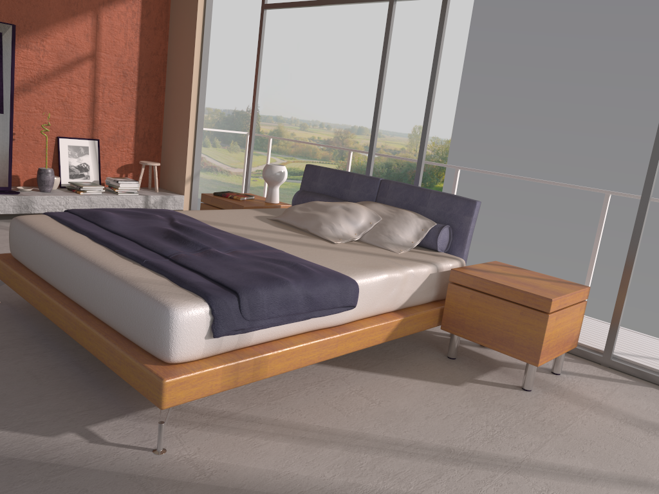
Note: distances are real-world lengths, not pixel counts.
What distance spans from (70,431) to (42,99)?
4.80m

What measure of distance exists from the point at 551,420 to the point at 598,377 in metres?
0.86

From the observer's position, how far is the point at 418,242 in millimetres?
3784

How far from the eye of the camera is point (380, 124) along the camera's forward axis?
2374 cm

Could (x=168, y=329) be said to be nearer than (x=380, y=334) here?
Yes

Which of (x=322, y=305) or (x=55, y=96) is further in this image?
(x=55, y=96)

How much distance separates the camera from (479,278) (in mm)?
3289

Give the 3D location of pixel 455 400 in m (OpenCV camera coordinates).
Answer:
(0.66, 0.80, 2.97)

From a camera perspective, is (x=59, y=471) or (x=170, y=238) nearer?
(x=59, y=471)

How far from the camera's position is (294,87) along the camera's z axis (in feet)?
75.5

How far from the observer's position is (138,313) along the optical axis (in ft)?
7.61

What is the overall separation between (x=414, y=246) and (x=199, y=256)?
5.02 feet

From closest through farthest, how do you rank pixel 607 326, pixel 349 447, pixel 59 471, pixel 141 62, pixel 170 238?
pixel 59 471
pixel 349 447
pixel 170 238
pixel 607 326
pixel 141 62

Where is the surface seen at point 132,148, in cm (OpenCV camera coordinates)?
(-236, -117, 683)

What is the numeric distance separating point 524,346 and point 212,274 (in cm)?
174

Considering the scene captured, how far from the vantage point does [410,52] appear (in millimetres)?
23217

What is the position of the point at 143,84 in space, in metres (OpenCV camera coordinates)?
(-2.20, -1.92, 6.75)

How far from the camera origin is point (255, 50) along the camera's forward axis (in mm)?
22539

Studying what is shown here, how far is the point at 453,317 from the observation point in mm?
3428

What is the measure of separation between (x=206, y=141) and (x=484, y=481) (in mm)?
22175

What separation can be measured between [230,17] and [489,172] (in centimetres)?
1974

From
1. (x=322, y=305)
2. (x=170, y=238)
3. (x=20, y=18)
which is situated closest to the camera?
(x=322, y=305)

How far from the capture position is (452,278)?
11.2ft
